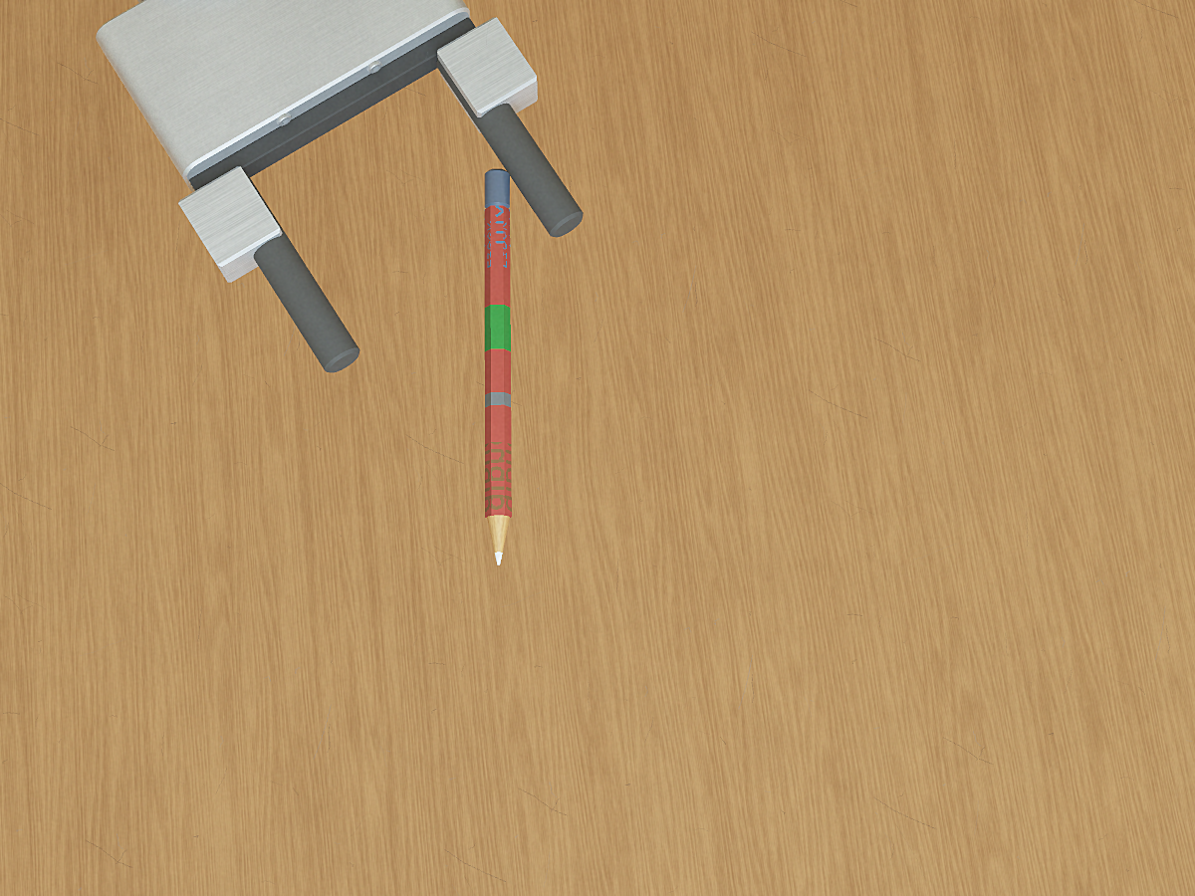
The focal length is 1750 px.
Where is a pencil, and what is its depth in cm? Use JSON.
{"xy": [497, 356], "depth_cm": 55.3}
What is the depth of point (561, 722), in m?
1.507
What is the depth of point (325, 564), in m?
1.544
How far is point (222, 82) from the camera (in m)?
0.562
